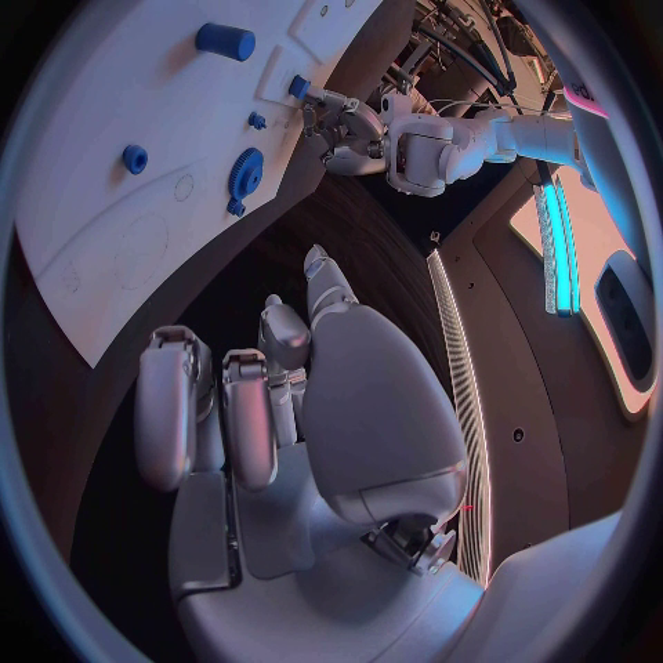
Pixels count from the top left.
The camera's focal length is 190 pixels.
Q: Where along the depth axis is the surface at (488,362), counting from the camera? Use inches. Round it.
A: 49 inches
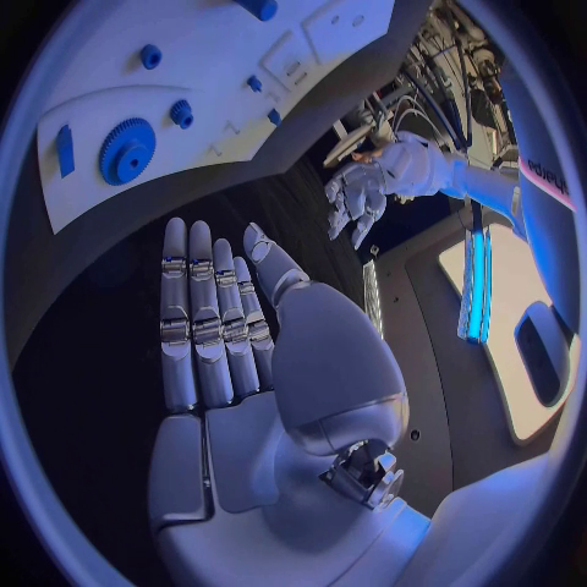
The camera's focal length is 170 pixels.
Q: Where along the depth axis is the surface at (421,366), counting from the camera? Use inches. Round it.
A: 48 inches
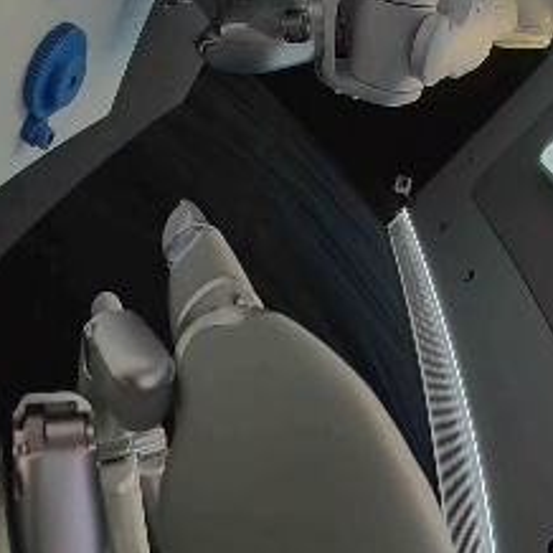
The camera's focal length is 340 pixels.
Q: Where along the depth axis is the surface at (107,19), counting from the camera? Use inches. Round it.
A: 10 inches
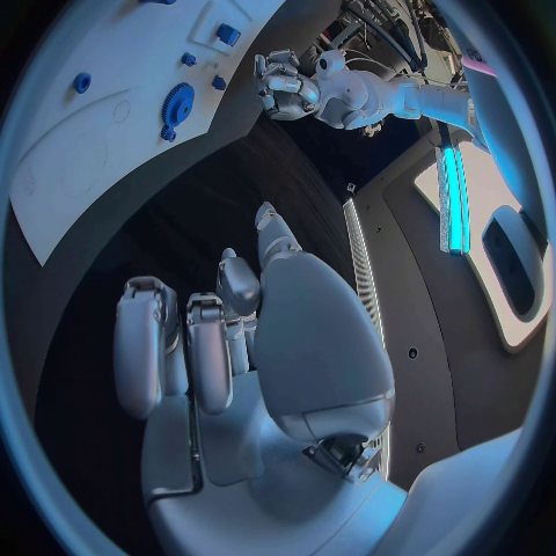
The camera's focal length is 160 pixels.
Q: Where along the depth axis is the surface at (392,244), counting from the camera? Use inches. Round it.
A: 61 inches
